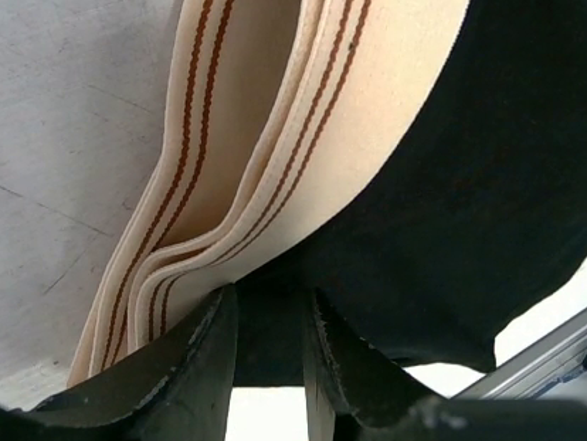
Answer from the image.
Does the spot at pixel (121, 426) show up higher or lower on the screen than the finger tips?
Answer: lower
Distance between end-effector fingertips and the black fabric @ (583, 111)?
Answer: 117 mm
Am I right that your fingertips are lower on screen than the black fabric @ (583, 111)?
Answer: yes
